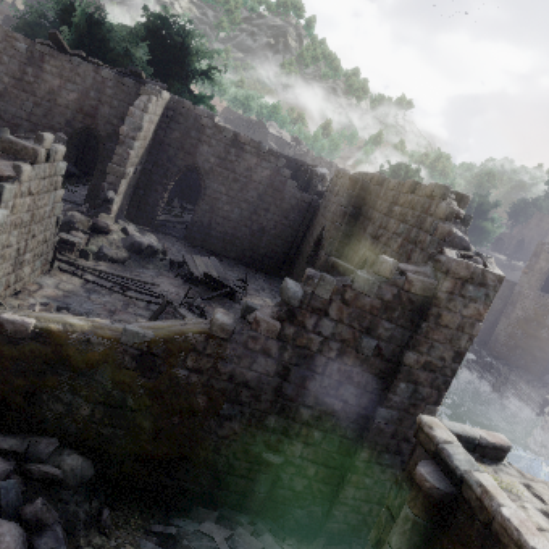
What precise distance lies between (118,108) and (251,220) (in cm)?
851

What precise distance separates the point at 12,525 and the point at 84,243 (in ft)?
42.9

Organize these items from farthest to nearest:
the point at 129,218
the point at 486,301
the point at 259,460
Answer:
the point at 129,218, the point at 259,460, the point at 486,301

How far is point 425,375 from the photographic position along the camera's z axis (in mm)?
10943

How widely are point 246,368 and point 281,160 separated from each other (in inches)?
794

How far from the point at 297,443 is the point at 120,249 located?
13048 millimetres

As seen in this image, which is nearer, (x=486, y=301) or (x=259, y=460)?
(x=486, y=301)

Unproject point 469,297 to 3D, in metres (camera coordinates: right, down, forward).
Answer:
(4.19, 0.50, 10.57)

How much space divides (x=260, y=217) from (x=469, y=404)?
846 inches

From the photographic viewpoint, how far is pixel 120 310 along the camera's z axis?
1635 cm

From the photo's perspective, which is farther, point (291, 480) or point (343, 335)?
point (291, 480)

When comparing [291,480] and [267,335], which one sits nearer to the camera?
[267,335]

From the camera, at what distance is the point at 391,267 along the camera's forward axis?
10607 millimetres

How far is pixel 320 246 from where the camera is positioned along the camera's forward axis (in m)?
24.1

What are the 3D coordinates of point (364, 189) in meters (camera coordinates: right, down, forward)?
(3.48, -3.18, 19.59)

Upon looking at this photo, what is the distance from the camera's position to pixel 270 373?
11117 mm

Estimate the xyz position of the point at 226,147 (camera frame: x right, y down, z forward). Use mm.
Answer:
(-2333, -6723, 29161)

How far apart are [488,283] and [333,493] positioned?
6.09 metres

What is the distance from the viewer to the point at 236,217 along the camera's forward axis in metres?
30.0

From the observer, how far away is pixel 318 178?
3251 centimetres

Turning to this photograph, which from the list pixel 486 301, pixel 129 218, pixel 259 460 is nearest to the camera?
pixel 486 301

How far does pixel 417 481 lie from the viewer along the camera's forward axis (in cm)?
634

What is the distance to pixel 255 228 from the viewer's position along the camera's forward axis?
99.1ft
